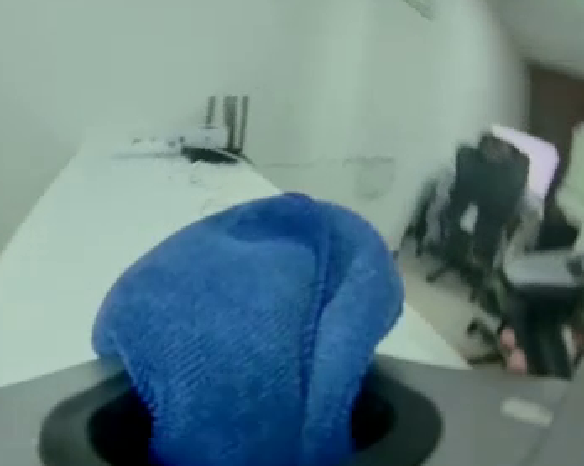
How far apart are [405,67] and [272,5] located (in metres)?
0.661

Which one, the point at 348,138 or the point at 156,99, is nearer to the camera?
the point at 156,99

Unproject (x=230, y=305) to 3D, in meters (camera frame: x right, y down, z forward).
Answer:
(-0.018, 0.023, 0.076)

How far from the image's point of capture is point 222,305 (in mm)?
76

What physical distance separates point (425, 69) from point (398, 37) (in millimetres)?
282

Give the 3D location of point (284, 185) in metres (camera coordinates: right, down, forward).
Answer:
(-0.029, -0.204, 1.076)

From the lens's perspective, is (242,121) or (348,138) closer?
(242,121)

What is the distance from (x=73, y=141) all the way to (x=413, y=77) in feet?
4.942

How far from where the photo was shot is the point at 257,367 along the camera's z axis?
0.237 ft

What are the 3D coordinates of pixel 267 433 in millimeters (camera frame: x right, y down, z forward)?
(-4, 64, 69)

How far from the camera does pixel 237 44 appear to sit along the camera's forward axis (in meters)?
0.785

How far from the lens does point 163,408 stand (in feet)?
0.210

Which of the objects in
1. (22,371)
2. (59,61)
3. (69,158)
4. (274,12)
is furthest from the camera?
(274,12)

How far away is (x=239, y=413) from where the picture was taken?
69 millimetres

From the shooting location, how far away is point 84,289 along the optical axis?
9.58 inches

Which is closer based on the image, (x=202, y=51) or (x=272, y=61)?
(x=202, y=51)

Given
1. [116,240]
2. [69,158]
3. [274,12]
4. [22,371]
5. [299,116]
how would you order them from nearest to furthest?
[22,371]
[116,240]
[69,158]
[274,12]
[299,116]

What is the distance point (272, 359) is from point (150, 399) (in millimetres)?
42

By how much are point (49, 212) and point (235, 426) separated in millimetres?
528

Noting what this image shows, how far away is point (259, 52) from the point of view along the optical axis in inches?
33.30

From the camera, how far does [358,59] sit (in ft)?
2.998

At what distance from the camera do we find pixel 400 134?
1.242m
